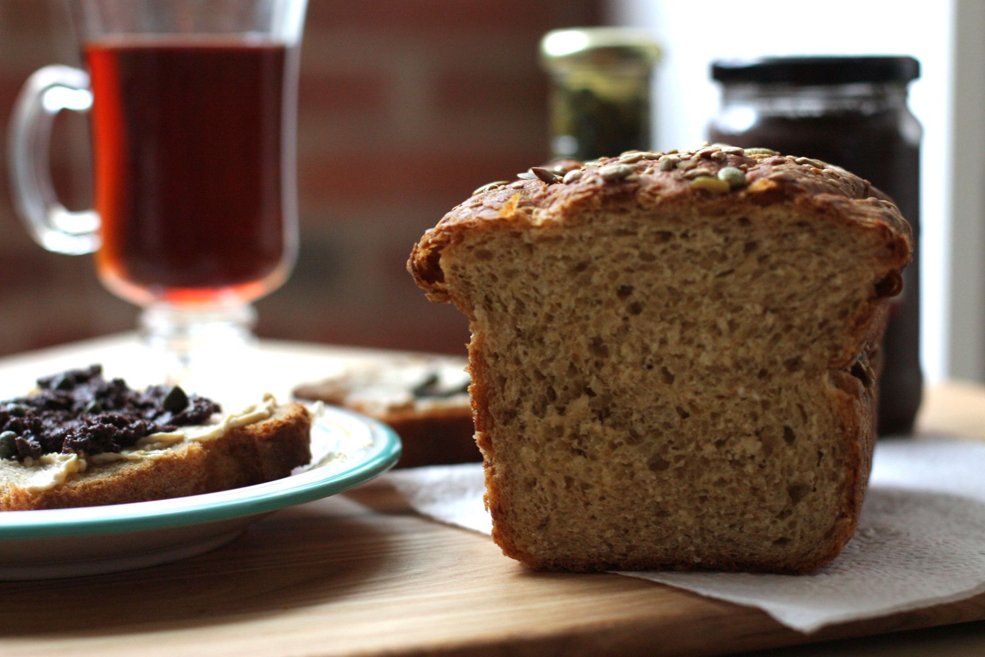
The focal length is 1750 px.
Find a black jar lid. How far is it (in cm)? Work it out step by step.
Location: (817, 70)
Opposite edges: (711, 72), (918, 68)
Span in the image = √((918 − 711)² + (72 − 68)²) = 207 px
True span ≈ 6.8 cm
Depth = focal length × true span / span in the image = 1750 × 6.8 / 207 = 57.5 cm
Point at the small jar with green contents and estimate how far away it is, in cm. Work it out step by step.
Location: (599, 91)
Opposite edges: (595, 157), (602, 28)
Span in the image = √((602 − 595)² + (157 − 28)²) = 129 px
True span ≈ 5.3 cm
Depth = focal length × true span / span in the image = 1750 × 5.3 / 129 = 71.9 cm
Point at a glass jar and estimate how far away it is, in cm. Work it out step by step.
Location: (853, 143)
Opposite edges: (800, 57), (912, 430)
Span in the image = √((912 − 800)² + (430 − 57)²) = 389 px
True span ≈ 13.1 cm
Depth = focal length × true span / span in the image = 1750 × 13.1 / 389 = 58.9 cm
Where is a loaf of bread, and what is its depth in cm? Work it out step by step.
Location: (672, 353)
Opposite edges: (471, 346), (869, 362)
Span in the image = √((869 − 471)² + (362 − 346)²) = 398 px
True span ≈ 10.6 cm
Depth = focal length × true span / span in the image = 1750 × 10.6 / 398 = 46.6 cm
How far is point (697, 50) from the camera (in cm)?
92.9
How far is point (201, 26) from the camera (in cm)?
69.4
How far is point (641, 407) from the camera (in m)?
0.468
